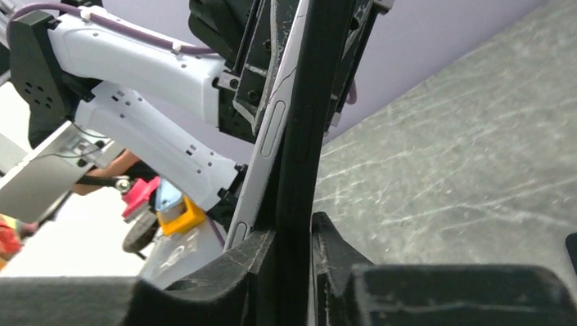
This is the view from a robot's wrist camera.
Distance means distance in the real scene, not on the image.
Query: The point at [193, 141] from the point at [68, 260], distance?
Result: About 2.606 meters.
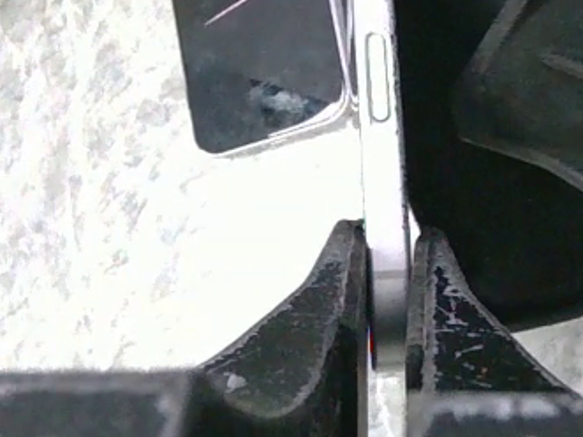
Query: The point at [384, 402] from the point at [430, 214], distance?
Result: About 0.107 meters.
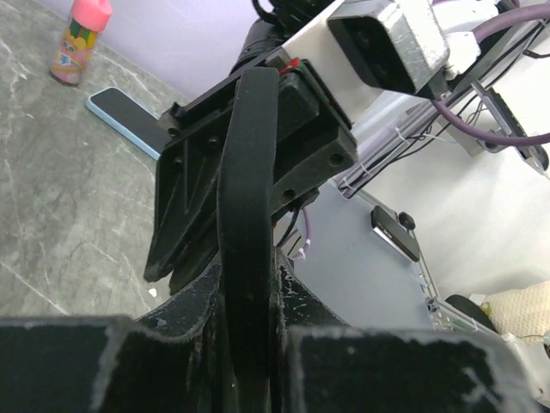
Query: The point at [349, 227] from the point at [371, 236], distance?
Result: About 0.079 meters.
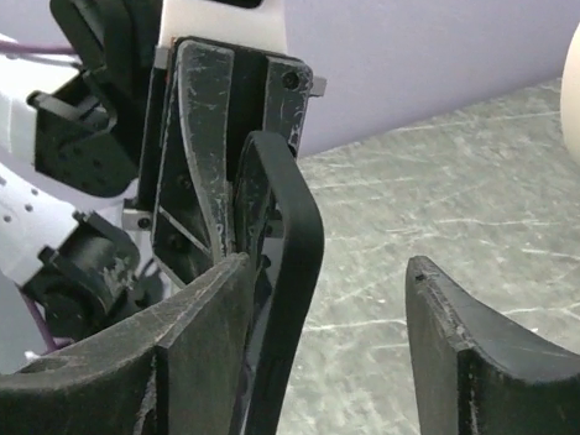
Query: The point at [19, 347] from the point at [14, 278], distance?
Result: About 0.185 meters.
